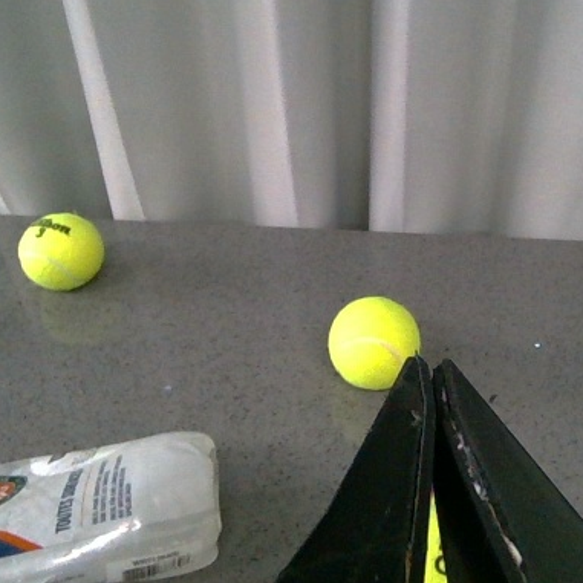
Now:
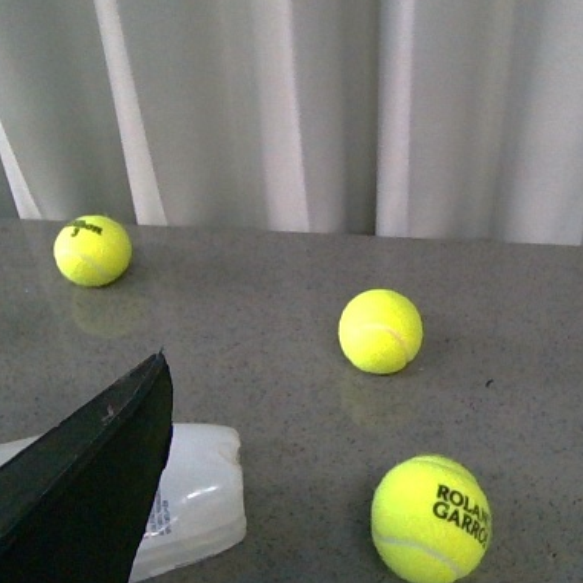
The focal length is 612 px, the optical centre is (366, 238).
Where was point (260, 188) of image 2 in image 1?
[245, 181]
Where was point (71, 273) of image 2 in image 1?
[37, 276]
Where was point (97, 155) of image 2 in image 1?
[68, 145]
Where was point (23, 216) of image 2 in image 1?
out of view
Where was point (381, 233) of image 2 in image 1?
[375, 227]
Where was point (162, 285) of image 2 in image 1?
[139, 288]
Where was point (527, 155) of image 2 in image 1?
[531, 145]
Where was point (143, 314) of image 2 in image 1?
[116, 321]
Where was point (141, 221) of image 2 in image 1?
[117, 215]
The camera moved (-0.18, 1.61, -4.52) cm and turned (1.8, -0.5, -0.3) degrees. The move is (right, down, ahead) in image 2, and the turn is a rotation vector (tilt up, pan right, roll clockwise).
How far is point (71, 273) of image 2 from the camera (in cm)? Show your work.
Same point in image 1: (37, 276)
Lens distortion: small
Without the rotation = (37, 276) rotated by (-1.8, 0.5, 0.3) degrees = (43, 293)
Disparity in x = 43 - 71 = -28 px
Pixels from centre = 43 - 366 = -323 px
Depth = (focal length × move right - pixels from centre × move ahead) / disparity = (612 × (-0.18) - (-323) × (-4.52)) / (-28) = (-110.16 - 1459.96) / (-28) = -1570.12 / (-28) = 56.1 cm
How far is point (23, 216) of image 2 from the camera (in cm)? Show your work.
Same point in image 1: out of view, so can't triangulate
Estimated depth ≈ 71.6 cm
